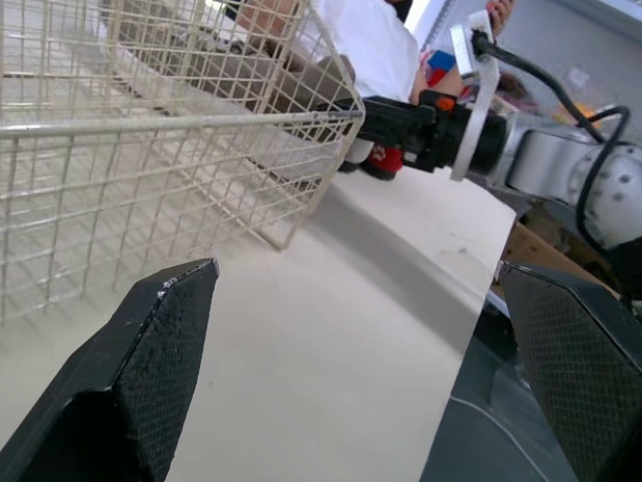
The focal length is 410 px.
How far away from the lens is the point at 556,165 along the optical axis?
29.9 cm

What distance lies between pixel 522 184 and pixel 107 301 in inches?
11.61

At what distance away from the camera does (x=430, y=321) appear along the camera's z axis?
0.317 metres

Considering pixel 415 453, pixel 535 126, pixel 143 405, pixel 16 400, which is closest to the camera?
pixel 143 405

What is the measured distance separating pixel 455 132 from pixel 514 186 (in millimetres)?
64

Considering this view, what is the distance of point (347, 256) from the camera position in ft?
1.088

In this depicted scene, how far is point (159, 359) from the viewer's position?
0.225 feet

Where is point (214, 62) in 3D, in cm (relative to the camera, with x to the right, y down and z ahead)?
(-8.3, -13.8, 31.6)

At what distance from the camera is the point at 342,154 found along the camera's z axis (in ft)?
0.837

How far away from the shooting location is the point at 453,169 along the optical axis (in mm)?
323

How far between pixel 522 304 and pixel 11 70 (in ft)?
1.238

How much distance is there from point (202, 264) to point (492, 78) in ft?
0.958

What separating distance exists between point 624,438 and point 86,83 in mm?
393

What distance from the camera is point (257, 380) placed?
8.06 inches

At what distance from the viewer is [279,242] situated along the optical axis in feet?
0.968

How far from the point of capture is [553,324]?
79mm

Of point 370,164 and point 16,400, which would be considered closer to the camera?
point 16,400

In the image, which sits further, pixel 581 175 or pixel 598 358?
pixel 581 175

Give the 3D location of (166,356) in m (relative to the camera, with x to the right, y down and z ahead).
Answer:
(-0.027, 0.020, 0.071)

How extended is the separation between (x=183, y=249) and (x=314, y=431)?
5.11 inches

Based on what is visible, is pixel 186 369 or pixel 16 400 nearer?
pixel 186 369

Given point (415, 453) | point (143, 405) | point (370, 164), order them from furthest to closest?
point (370, 164), point (415, 453), point (143, 405)

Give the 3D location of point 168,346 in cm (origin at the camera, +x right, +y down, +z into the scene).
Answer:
(-2.7, 1.9, 7.2)
